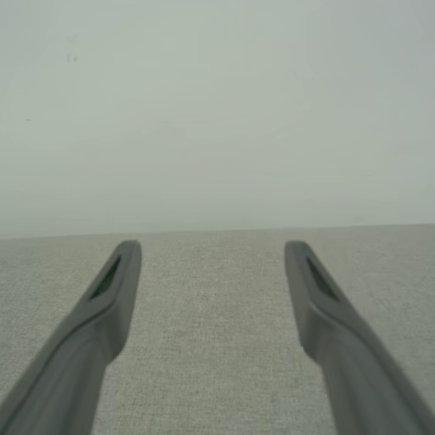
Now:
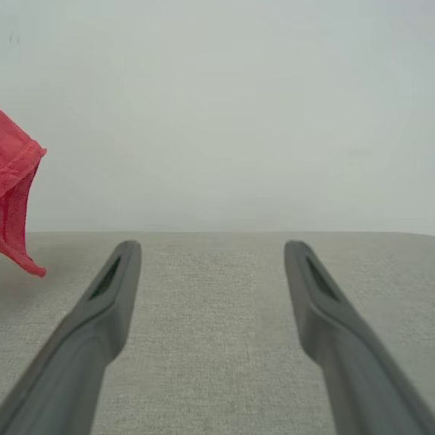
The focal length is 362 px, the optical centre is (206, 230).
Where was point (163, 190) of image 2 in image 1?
[211, 193]
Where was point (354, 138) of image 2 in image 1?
[400, 133]
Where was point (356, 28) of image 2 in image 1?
[396, 24]
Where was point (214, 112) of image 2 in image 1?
[259, 116]
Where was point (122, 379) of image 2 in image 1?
[193, 358]
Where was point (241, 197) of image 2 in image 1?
[287, 196]
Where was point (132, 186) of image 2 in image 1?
[181, 190]
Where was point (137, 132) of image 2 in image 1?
[185, 140]
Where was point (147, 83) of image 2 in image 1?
[194, 92]
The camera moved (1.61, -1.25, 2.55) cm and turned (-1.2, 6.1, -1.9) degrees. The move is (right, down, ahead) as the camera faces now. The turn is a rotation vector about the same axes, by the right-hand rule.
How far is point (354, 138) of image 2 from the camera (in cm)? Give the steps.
Match in image 1: (400, 133)
Lens distortion: small
With the camera's turn undone = (400, 133) rotated by (1.2, -6.1, 1.9) degrees = (357, 135)
Shift in x = 357 - 354 = 3 px, too small to triangulate
Depth by eye: about 59.5 cm
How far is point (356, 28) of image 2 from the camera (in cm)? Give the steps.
Match in image 1: (396, 24)
Lens distortion: small
With the camera's turn undone = (396, 24) rotated by (1.2, -6.1, 1.9) degrees = (358, 30)
Shift in x = 358 - 356 = 2 px, too small to triangulate
Depth by eye: about 53.1 cm
